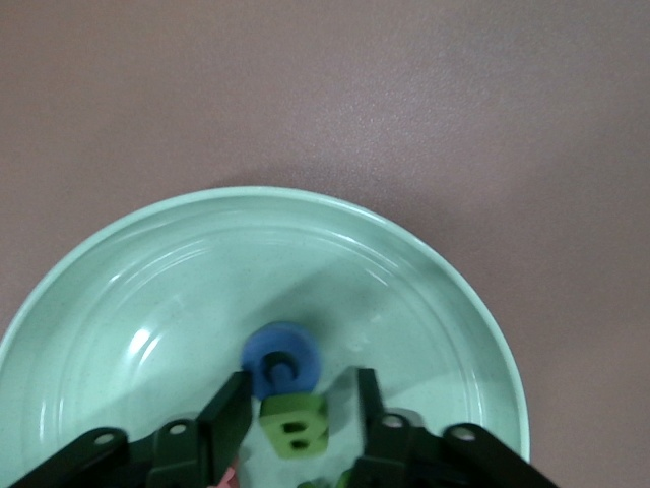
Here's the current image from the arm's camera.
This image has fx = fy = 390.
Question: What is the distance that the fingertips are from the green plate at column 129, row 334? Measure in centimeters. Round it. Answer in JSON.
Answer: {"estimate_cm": 7}

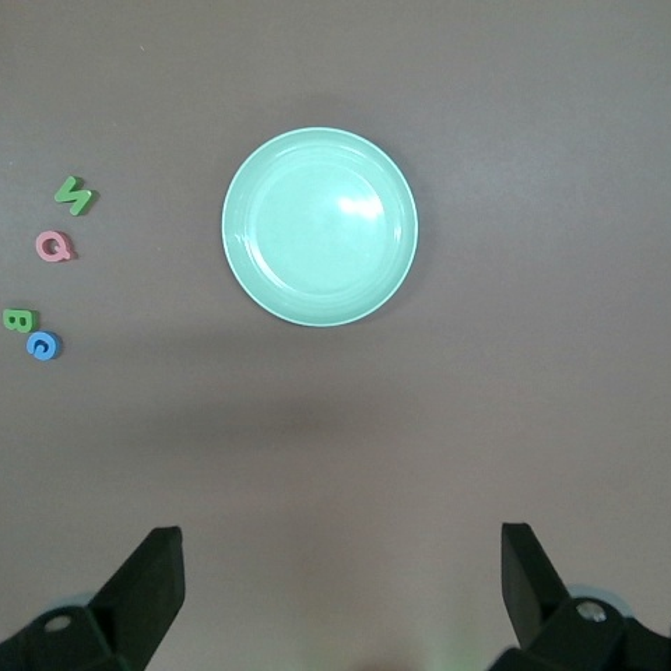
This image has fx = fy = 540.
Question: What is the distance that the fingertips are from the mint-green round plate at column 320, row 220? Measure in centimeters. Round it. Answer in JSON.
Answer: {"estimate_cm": 44}

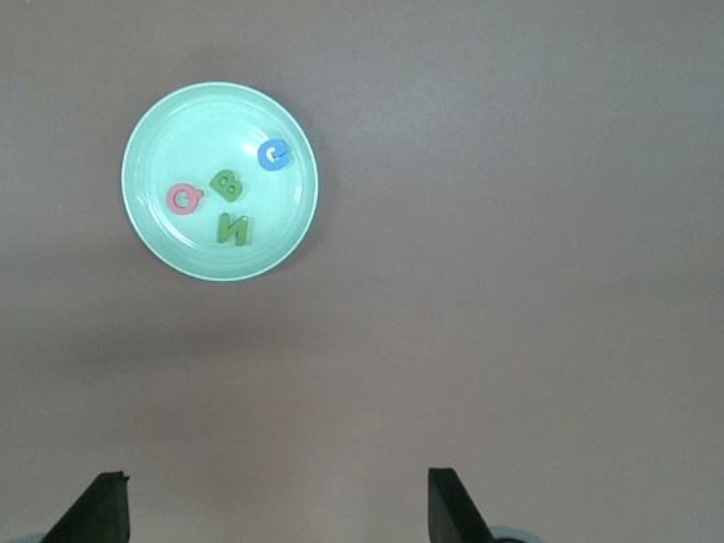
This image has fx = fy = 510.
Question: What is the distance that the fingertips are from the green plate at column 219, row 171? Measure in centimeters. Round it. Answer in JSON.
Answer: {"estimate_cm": 42}

